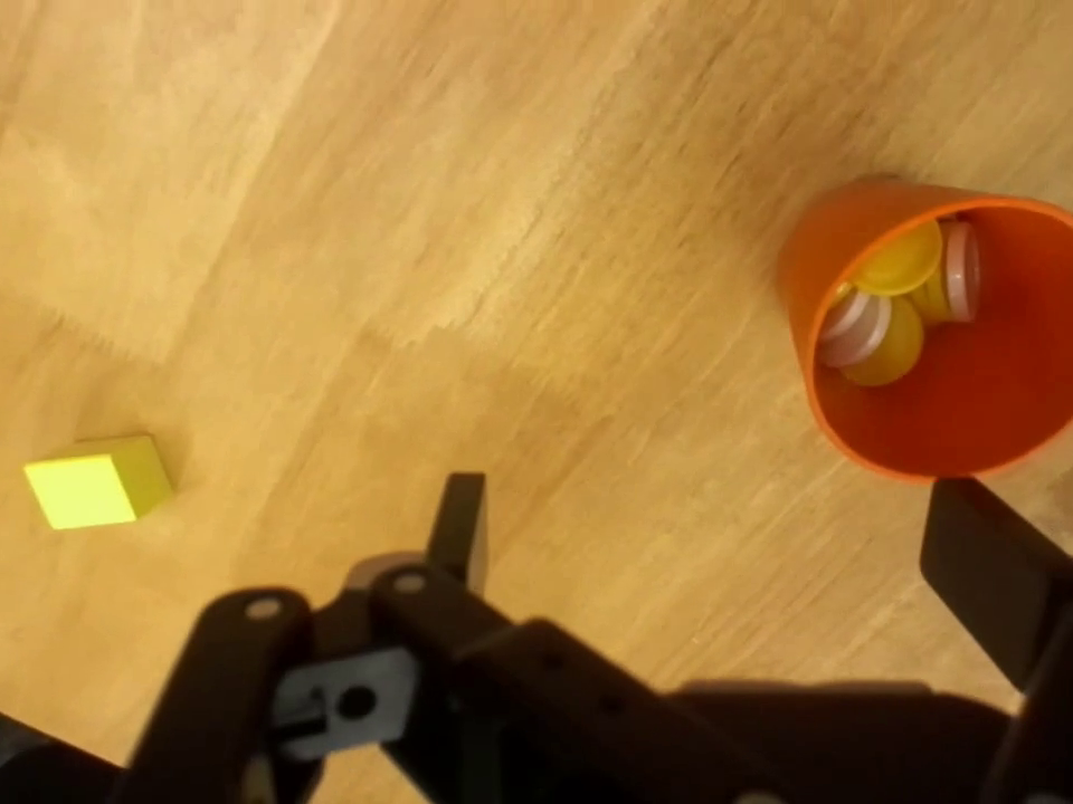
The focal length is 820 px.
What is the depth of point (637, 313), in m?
0.293
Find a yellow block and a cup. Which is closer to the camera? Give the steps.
Yellow block: pixel (97, 486), depth ≈ 30.3 cm
Cup: pixel (1014, 367), depth ≈ 23.3 cm
Comparison: 23.3 < 30.3
Answer: cup
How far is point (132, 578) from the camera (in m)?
0.357
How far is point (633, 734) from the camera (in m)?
0.080
